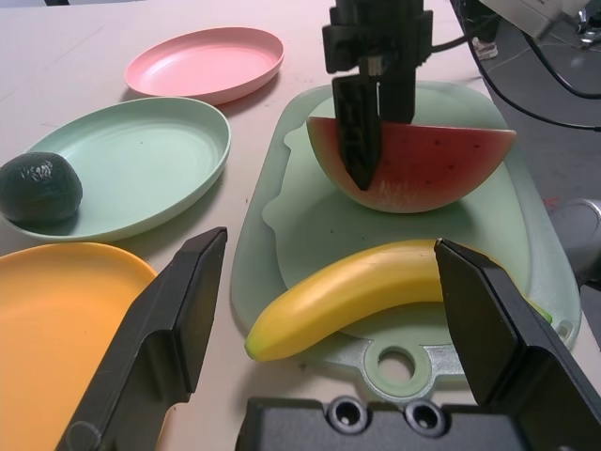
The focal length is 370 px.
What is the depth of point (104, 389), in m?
0.066
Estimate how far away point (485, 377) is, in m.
0.090
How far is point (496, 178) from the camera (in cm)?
28.8
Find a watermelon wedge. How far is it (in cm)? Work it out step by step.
Location: (413, 164)
Edges: (405, 212), (411, 125)
Size in the image = √((411 - 405)² + (212 - 125)²) = 87 px
Physical size ≈ 6.1 cm
Distance from the camera = focal length · physical size / size in the image = 370 · 6.1 / 87 = 25.9 cm
